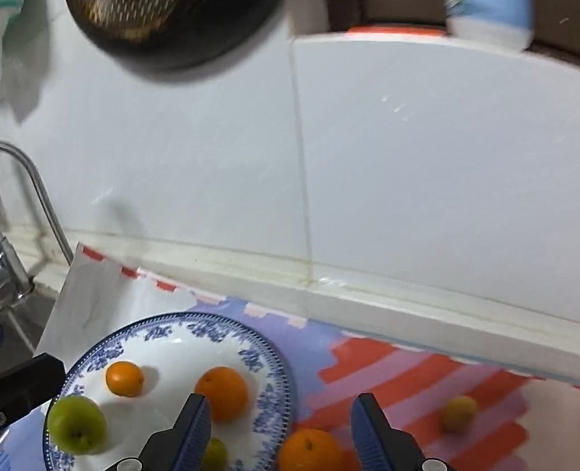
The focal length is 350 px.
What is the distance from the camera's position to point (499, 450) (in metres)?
0.181

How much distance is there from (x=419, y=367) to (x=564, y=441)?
0.480 feet

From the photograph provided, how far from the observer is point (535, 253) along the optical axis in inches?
8.08

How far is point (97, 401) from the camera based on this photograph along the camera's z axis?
0.247 meters

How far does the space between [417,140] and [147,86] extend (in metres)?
0.230

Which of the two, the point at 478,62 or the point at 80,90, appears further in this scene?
the point at 80,90

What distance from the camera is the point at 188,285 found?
35.0cm

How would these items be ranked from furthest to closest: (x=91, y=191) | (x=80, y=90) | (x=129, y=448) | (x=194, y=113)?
(x=91, y=191) → (x=80, y=90) → (x=194, y=113) → (x=129, y=448)

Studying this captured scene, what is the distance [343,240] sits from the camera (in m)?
0.278

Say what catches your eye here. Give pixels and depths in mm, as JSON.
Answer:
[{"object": "green apple", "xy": [77, 423], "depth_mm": 190}, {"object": "small brownish fruit", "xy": [458, 414], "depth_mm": 197}, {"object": "blue-patterned white plate", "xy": [270, 366], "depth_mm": 264}, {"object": "small green fruit", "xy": [216, 457], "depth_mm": 185}]

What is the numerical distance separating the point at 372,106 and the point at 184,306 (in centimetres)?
25.7

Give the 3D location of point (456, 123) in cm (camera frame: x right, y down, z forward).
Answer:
(10.4, -7.6, 19.5)

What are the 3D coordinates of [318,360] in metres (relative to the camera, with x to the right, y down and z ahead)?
(0.025, 0.105, 0.276)

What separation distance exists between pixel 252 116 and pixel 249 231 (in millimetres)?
107

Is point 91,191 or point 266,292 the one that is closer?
point 266,292

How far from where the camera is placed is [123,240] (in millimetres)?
403

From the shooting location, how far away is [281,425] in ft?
0.700

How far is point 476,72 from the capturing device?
17.3cm
